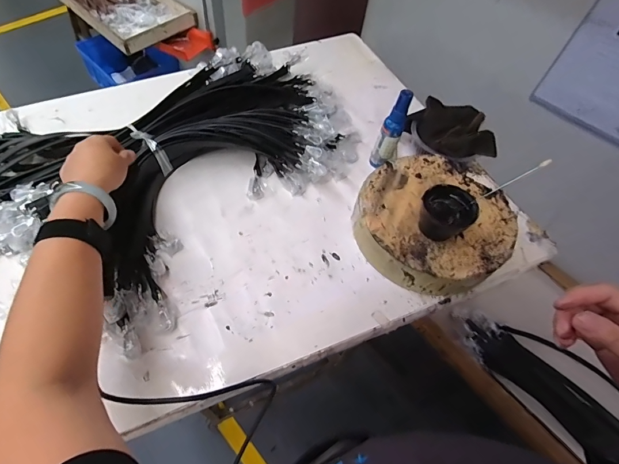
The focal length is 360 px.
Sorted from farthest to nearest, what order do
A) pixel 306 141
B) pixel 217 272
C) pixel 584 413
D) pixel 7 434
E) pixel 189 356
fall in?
pixel 584 413, pixel 306 141, pixel 217 272, pixel 189 356, pixel 7 434

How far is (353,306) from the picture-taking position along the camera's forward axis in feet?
1.544

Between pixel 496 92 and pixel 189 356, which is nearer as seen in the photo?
pixel 189 356

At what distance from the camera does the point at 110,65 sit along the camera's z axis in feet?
6.944

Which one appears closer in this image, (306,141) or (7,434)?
(7,434)

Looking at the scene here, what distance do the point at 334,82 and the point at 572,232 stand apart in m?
0.659

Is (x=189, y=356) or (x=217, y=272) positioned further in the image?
(x=217, y=272)

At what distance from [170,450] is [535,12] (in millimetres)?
1441

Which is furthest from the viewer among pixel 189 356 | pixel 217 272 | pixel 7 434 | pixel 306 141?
pixel 306 141

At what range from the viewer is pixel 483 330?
35.79 inches

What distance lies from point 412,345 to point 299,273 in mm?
988

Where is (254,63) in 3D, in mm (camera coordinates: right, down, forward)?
(-104, -314, 657)

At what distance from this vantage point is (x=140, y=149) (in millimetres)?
507

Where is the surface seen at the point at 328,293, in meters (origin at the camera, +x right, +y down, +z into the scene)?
(0.023, 0.081, 0.476)

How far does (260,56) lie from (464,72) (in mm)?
548

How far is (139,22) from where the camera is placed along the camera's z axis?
1.596 m

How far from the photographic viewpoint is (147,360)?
40.2cm

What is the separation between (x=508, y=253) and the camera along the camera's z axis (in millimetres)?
468

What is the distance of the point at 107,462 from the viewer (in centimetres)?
19.6

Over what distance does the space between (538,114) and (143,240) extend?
2.823 feet

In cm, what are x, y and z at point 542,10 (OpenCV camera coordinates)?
(45.7, -44.1, 76.3)

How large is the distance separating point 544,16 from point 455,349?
2.371ft

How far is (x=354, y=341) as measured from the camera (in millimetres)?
446
